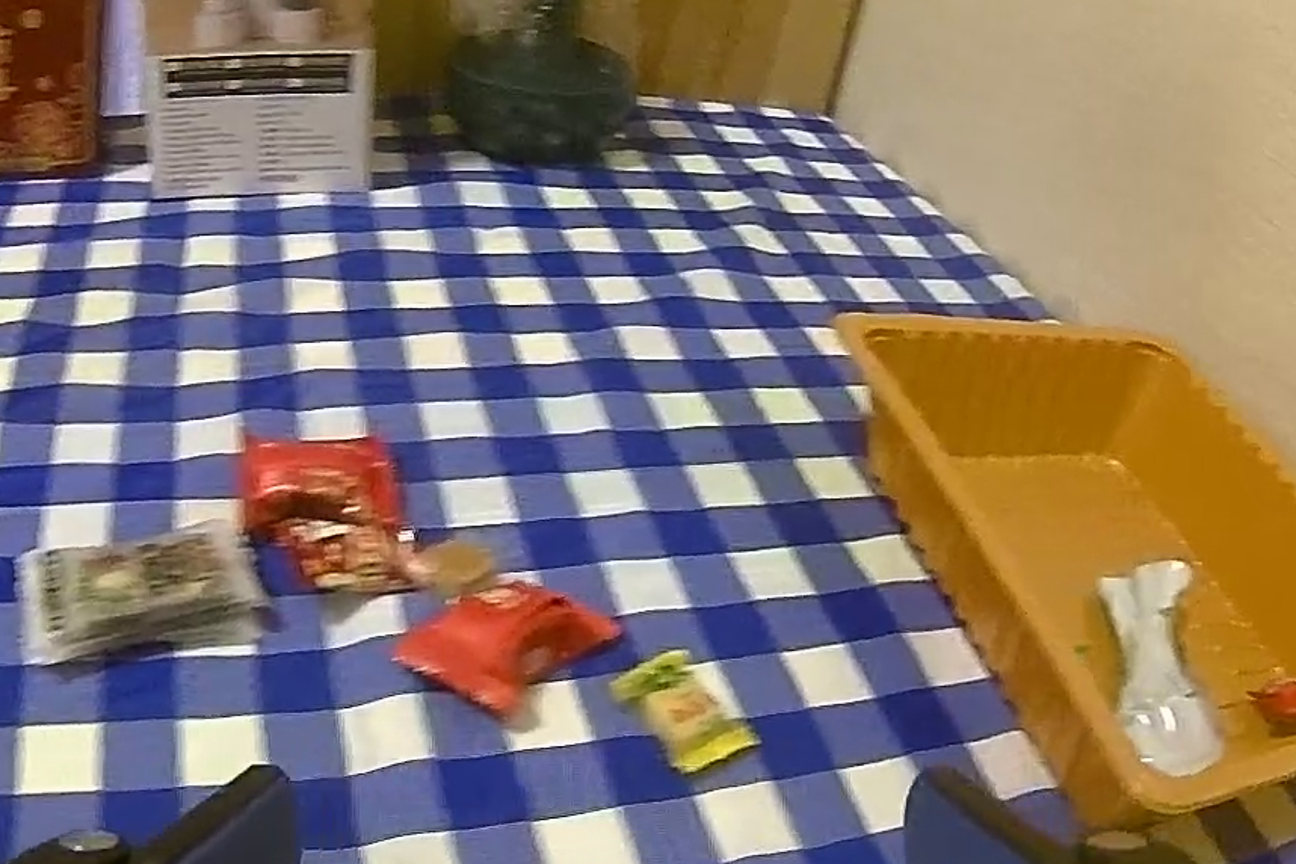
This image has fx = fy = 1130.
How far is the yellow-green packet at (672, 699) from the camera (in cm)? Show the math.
Physical span ~ 4.7 cm
Endpoints: (643, 661), (724, 765)
Span in the image = sqrt((724 - 643)**2 + (765 - 661)**2) = 132 px
Distance from the camera = focal length * physical span / span in the image = 1130 * 4.7 / 132 = 40.2 cm
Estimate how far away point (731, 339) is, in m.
0.59
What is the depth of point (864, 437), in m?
0.54
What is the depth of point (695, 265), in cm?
65.2
